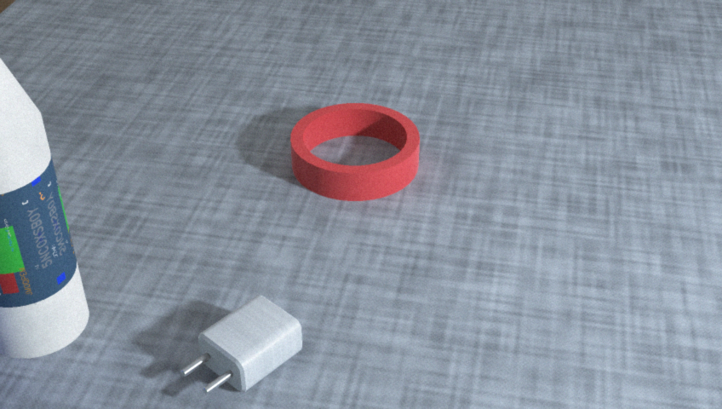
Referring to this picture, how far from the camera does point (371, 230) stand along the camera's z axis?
631 millimetres

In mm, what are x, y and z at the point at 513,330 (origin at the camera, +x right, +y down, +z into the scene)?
(91, 75, 555)

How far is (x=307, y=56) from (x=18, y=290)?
0.393m

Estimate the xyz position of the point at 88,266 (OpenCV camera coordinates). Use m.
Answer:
(-0.175, 0.040, 0.602)

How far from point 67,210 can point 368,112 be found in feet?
0.758

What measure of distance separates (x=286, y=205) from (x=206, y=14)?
0.319 m

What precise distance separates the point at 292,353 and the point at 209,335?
4.8 cm

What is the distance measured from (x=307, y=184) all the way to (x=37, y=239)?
0.219 metres

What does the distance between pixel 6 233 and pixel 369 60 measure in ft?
1.361

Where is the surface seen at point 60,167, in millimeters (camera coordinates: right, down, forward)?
(-223, -27, 691)

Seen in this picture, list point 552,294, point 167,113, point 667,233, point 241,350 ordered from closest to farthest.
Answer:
point 241,350 < point 552,294 < point 667,233 < point 167,113

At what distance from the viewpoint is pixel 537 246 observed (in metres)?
0.617

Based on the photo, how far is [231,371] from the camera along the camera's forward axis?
509mm

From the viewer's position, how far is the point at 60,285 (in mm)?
523

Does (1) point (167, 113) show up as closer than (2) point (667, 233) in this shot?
No

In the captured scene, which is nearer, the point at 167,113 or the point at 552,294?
the point at 552,294

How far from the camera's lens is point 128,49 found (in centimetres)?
83.9

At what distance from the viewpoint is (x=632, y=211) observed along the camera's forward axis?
25.48 inches

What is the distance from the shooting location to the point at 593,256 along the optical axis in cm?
60.9

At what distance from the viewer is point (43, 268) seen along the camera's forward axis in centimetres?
50.8

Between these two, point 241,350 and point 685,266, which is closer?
point 241,350

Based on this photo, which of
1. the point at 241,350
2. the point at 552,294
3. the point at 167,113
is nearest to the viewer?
the point at 241,350

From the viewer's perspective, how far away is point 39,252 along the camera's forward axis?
501 millimetres
